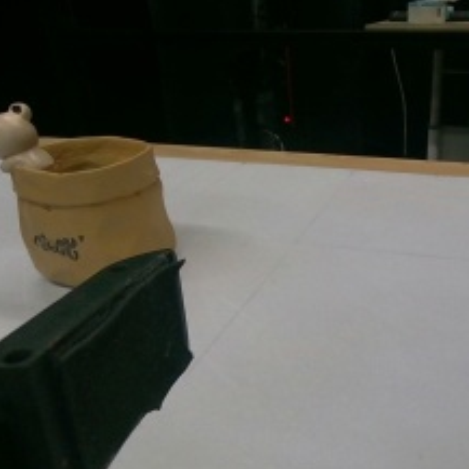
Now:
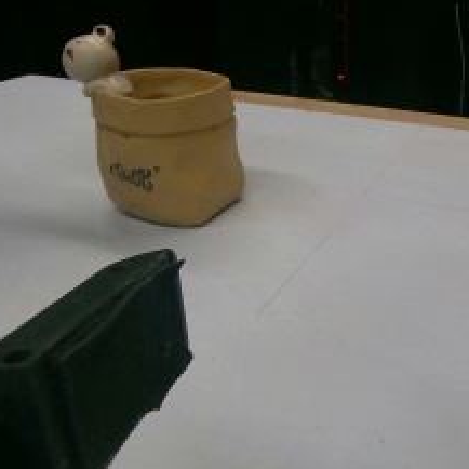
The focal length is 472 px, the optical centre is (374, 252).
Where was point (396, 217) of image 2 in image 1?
[325, 264]
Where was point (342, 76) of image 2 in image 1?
[288, 119]
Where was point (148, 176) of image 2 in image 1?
[73, 245]
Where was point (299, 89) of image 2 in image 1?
[246, 134]
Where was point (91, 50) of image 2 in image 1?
[8, 128]
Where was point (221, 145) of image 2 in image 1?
[147, 210]
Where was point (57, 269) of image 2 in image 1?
out of view
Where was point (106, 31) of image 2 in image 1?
[23, 108]
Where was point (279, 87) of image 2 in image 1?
[225, 133]
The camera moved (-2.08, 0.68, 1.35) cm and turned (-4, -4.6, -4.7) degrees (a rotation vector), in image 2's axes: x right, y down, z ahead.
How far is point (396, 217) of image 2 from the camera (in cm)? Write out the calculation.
Match in image 1: (325, 264)
Lens distortion: small
Without the rotation = (325, 264) rotated by (4, 4.6, 4.7) degrees = (364, 229)
Parallax in x = 364 - 396 = -32 px
Pixels from centre = 364 - 374 = -10 px
Depth = (focal length * move right - pixels from centre * move ahead) / parallax = (472 * (-2.08) - (-10) * 1.35) / (-32) = (-981.76 - (-13.5)) / (-32) = -968.26 / (-32) = 30.3 cm
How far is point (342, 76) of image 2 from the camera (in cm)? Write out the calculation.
Match in image 1: (288, 119)
Lens distortion: small
Without the rotation = (288, 119) rotated by (4, 4.6, 4.7) degrees = (338, 79)
Parallax in x = 338 - 342 = -4 px, too small to triangulate
Depth by eye: about 204.3 cm
